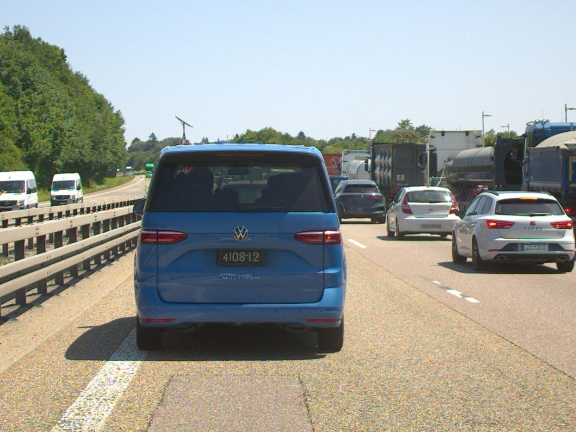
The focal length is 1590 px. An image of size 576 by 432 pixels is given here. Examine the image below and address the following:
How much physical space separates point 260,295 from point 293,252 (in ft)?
1.49

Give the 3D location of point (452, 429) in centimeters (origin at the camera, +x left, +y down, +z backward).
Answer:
(-103, 133, -998)

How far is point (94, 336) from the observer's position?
617 inches

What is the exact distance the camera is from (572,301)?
68.0 ft

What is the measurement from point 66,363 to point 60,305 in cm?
637

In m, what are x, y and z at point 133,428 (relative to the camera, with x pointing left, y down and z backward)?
(0.96, 1.31, -9.82)

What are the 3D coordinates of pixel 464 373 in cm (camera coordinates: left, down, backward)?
(-143, 127, -1292)

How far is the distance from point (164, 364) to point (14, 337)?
287 centimetres

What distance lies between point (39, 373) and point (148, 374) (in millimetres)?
870

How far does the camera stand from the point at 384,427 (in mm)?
9909

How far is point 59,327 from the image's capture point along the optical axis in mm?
16863

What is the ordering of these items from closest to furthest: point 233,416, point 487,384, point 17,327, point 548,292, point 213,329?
point 233,416 < point 487,384 < point 213,329 < point 17,327 < point 548,292

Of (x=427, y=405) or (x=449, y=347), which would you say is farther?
(x=449, y=347)

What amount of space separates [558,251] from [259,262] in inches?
571

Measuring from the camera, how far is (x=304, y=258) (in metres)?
13.4

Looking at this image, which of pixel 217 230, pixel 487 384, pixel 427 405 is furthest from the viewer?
pixel 217 230

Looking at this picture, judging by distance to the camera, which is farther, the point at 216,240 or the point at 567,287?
the point at 567,287

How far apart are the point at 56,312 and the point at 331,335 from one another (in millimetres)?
5616

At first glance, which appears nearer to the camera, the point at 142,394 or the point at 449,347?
the point at 142,394

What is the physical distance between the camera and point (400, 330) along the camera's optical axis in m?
16.6

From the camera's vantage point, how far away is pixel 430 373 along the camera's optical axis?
12.9 meters

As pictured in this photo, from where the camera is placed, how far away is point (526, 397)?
11482mm

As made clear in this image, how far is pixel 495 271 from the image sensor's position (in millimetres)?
27624
